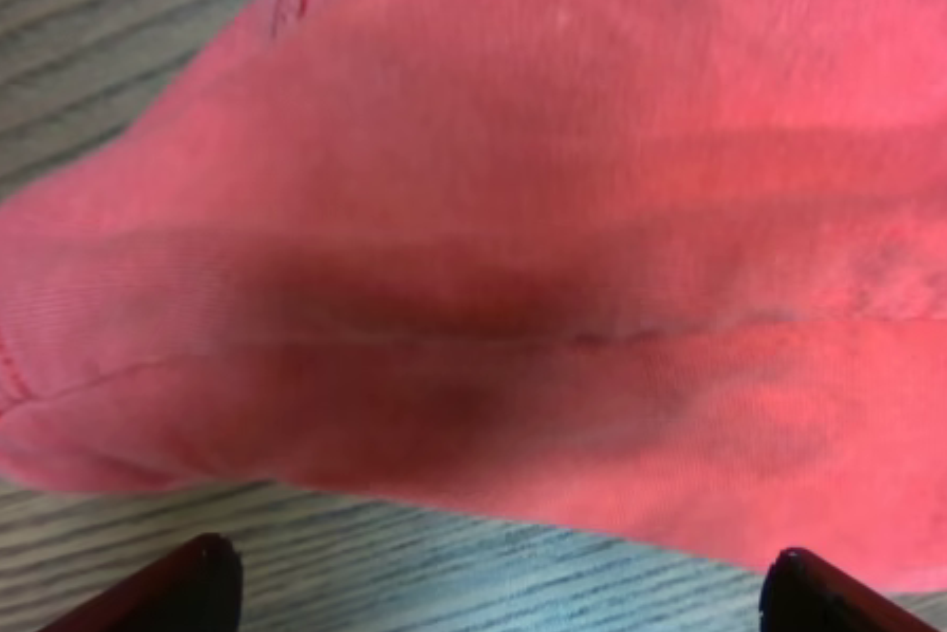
Q1. Check whether the red cloth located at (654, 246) sits less than 0.03 m away from the jaw tips. Write 1 for yes and 0 for no.
A1. 0

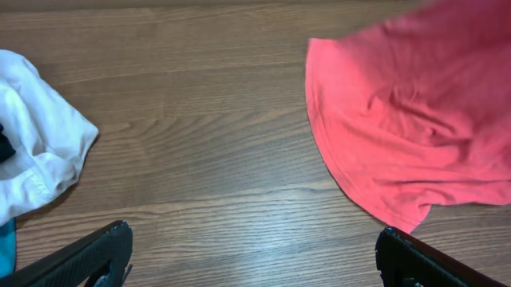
Q2. Check whether the red cloth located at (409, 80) sits less than 0.3 m away from the jaw tips. Write 1 for yes and 0 for no.
A2. 0

